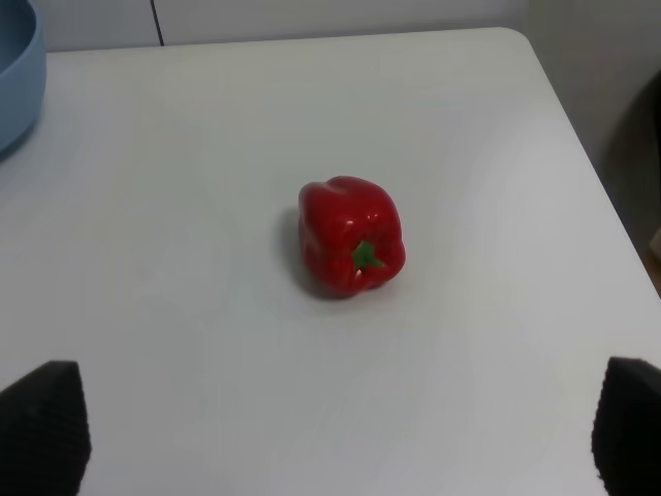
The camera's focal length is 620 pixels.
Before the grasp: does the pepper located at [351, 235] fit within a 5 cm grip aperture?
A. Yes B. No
B. No

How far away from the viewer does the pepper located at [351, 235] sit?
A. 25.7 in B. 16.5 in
B. 16.5 in

